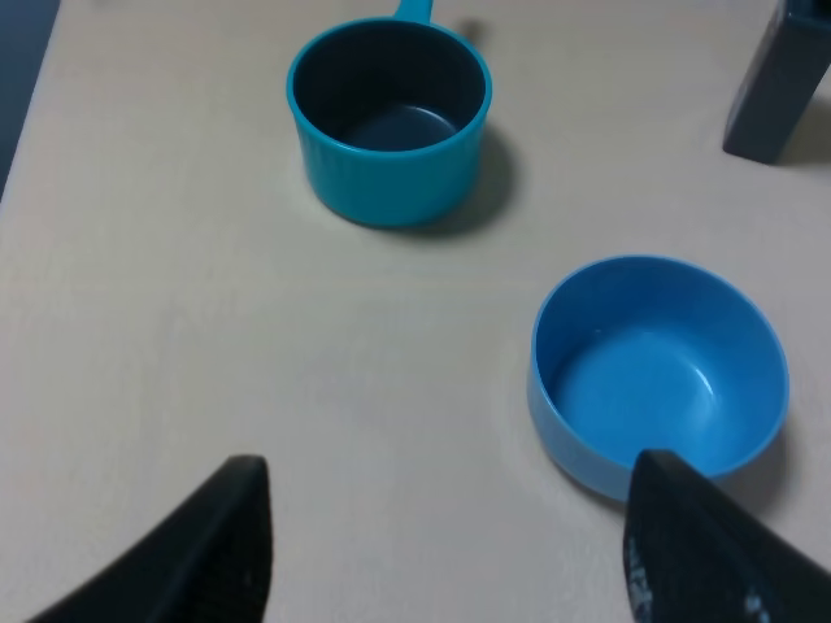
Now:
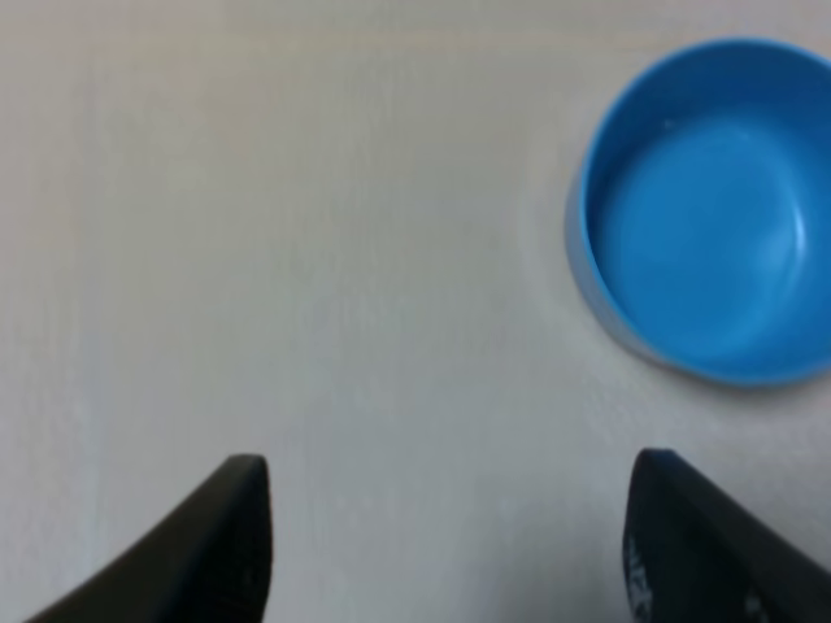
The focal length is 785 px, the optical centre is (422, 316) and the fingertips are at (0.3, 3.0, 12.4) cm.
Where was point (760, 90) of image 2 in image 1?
[658, 298]
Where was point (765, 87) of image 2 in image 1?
[661, 295]
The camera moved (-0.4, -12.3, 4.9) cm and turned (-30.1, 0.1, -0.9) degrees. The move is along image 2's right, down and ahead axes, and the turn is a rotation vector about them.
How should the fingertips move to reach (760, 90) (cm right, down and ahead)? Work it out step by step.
Same point in image 1: (658, 298)
Lens distortion: small
With the camera's turn undone = (658, 298) rotated by (30.1, -0.1, 0.9) degrees = (700, -158)
Disparity in y = -158 - 90 = -248 px
Pixels from centre = -158 - 316 = -474 px
Depth = (focal length × move down - pixels from centre × move ahead) / disparity = (785 × (-12.3) - (-474) × 4.9) / (-248) = (-9655.5 - (-2322.6)) / (-248) = -7332.9 / (-248) = 29.6 cm
Right of the camera ≈ 12.6 cm
Down from the camera ≈ -8.4 cm
Offset = (right, down, depth) - fingertips = (12.6, -8.4, 29.6) - (0.3, 3.0, 12.4) = (12.3, -11.4, 17.2) cm
Would the fingertips close on that exact spot? no
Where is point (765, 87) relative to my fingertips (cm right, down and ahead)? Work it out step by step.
Same point in image 1: (661, 295)
Lens distortion: small
With the camera's turn undone = (661, 295) rotated by (30.1, -0.1, 0.9) degrees = (705, -162)
Disparity in y = -162 - 87 = -249 px
Pixels from centre = -162 - 316 = -478 px
Depth = (focal length × move down - pixels from centre × move ahead) / disparity = (785 × (-12.3) - (-478) × 4.9) / (-249) = (-9655.5 - (-2342.2)) / (-249) = -7313.3 / (-249) = 29.4 cm
Right of the camera ≈ 12.7 cm
Down from the camera ≈ -8.5 cm
Offset = (right, down, depth) - fingertips = (12.7, -8.5, 29.4) - (0.3, 3.0, 12.4) = (12.4, -11.5, 17.0) cm
Would the fingertips close on that exact spot? no
